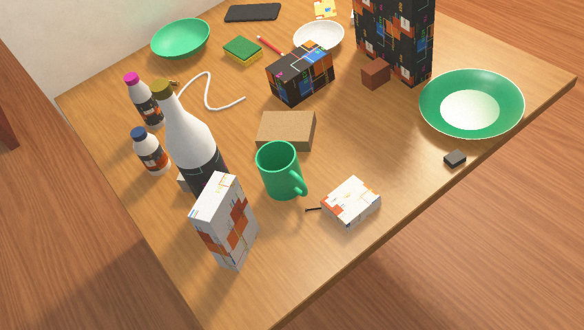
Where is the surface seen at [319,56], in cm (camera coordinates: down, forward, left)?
(-23.3, 102.2, -6.0)

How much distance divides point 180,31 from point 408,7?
0.67 meters

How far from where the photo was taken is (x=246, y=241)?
0.82m

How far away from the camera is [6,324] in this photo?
5.322ft

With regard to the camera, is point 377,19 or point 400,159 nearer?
point 400,159

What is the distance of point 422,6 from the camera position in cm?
87.7

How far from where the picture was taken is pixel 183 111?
2.408 feet

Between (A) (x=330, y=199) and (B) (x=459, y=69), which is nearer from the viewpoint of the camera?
(A) (x=330, y=199)

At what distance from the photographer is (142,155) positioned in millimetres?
943

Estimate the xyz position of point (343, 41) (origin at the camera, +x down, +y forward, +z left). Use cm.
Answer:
(-30.0, 115.9, -12.6)

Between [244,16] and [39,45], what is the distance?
0.51 meters

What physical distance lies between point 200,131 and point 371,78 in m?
0.42

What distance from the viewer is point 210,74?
1.17 metres

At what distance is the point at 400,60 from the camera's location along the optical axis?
992mm

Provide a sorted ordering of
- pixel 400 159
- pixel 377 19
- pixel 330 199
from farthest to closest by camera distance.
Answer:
1. pixel 377 19
2. pixel 400 159
3. pixel 330 199

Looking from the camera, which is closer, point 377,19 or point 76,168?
point 377,19

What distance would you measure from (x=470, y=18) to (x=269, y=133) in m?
1.60

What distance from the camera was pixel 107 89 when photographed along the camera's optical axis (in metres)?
1.22

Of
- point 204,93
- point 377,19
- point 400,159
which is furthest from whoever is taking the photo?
point 204,93

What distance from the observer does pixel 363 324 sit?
4.590 feet

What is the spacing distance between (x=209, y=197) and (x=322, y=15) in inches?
27.92

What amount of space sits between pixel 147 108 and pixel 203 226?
0.43 metres

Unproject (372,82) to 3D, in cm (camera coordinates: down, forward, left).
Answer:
(-17.6, 101.4, -17.2)
